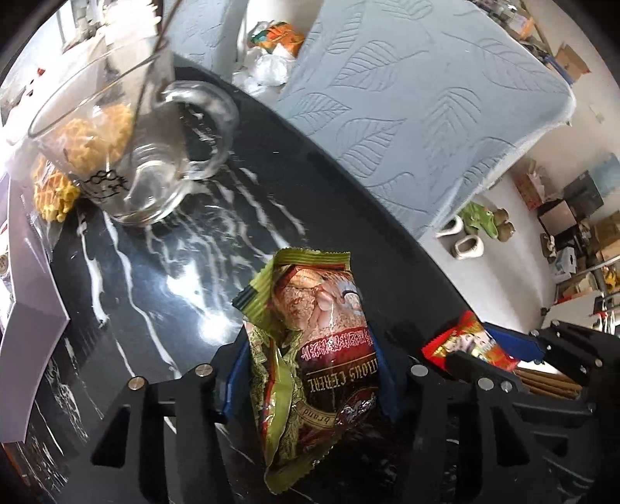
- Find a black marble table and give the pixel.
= (174, 279)
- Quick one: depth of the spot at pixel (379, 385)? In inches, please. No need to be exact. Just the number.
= 3
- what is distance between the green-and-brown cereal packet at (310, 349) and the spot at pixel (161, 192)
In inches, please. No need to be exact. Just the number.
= 5
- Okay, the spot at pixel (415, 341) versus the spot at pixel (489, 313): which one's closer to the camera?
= spot at pixel (415, 341)
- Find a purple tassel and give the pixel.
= Not in view.
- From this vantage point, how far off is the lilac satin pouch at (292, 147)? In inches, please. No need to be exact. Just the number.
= No lilac satin pouch in this image.
